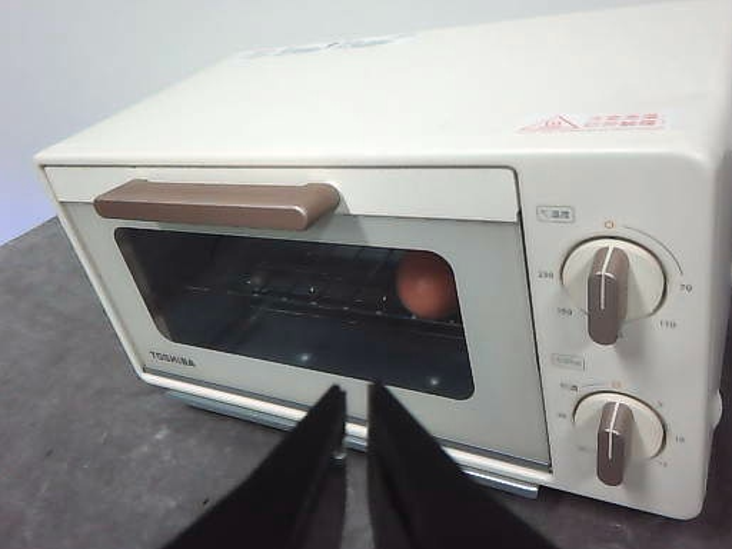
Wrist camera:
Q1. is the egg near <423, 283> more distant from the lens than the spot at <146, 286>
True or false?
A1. false

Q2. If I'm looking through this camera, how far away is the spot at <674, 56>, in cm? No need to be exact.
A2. 28 centimeters.

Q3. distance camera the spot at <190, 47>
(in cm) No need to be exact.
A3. Maybe 80 centimeters.

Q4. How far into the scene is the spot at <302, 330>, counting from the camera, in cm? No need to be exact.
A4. About 48 centimeters from the camera.

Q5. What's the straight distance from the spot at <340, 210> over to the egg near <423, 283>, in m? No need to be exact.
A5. My estimate is 0.06 meters.

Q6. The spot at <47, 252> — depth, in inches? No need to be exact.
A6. Somewhere near 31 inches.

